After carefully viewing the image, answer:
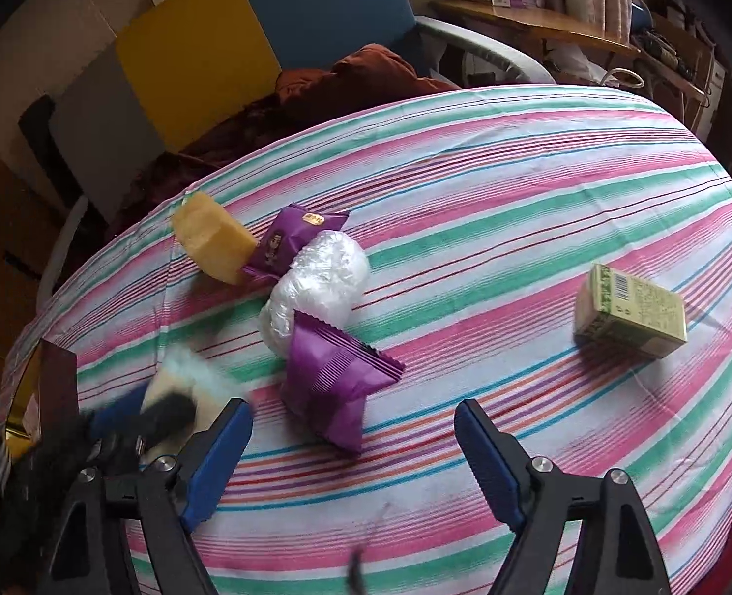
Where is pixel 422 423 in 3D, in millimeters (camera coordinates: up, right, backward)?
(-63, 29, -140)

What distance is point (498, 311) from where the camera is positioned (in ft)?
0.524

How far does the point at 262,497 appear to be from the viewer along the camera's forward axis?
0.134m

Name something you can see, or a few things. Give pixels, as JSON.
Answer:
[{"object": "small green cardboard box", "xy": [629, 313]}]

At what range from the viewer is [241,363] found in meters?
0.178

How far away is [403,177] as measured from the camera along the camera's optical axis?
8.84 inches

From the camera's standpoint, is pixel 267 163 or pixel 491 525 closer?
pixel 491 525

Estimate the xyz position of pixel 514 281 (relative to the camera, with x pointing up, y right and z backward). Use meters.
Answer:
(0.011, 0.089, -0.166)

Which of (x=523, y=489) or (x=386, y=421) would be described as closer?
(x=523, y=489)

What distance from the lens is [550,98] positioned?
0.254 meters

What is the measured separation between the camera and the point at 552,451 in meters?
0.116

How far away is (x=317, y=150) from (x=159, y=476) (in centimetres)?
28.7

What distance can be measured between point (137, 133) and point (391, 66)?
2.489 ft

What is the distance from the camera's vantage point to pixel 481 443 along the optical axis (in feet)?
0.276

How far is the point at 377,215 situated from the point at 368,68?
0.229 meters

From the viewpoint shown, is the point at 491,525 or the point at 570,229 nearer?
the point at 491,525

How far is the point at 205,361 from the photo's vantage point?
0.604 ft

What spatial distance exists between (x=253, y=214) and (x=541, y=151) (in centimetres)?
26.0
